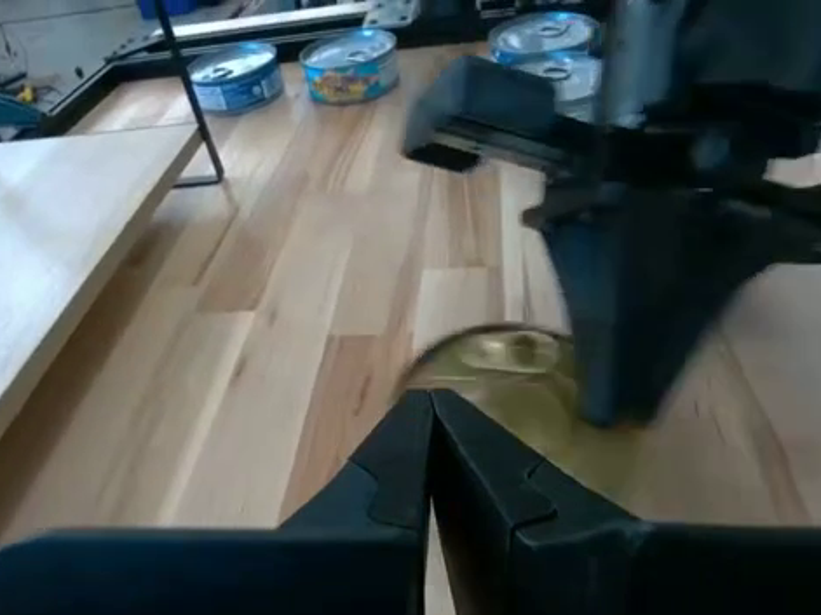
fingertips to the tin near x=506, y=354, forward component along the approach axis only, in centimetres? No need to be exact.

14 centimetres

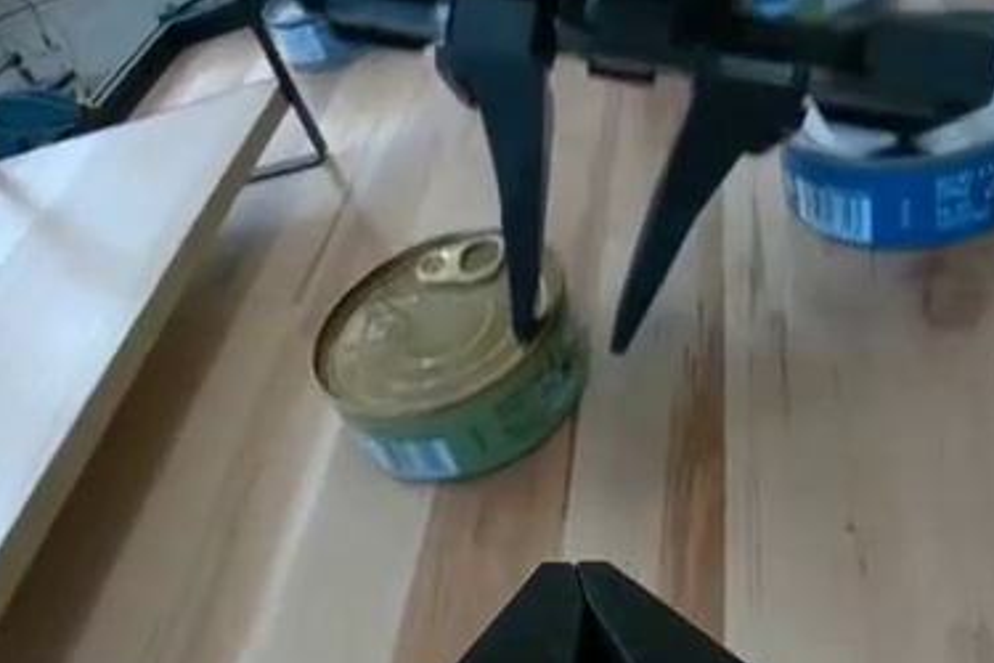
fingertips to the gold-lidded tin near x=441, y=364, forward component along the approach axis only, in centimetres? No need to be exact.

15 centimetres

